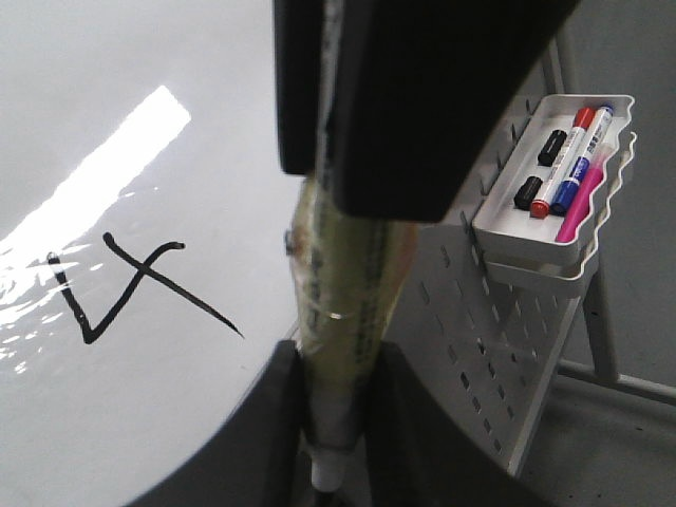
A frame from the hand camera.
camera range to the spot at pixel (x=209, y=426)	21.5 cm
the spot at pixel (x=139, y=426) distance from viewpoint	20.8 cm
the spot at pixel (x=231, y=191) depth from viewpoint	26.1 cm
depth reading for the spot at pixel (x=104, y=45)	27.7 cm
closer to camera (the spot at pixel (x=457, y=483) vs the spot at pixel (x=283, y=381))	the spot at pixel (x=457, y=483)
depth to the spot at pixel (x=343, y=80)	7.7 cm
